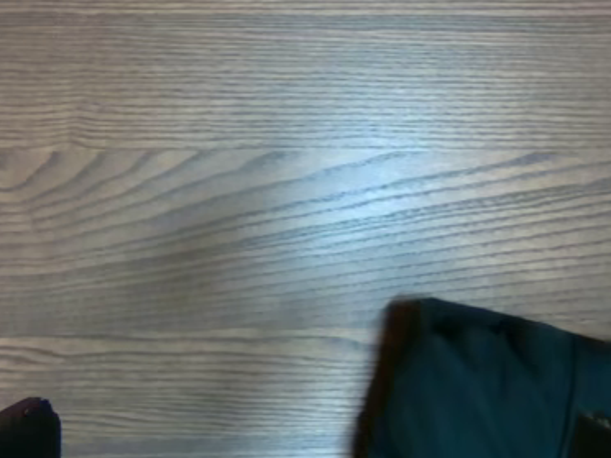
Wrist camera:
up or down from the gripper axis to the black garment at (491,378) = Down
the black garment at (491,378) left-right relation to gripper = Right
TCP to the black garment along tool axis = 197 mm
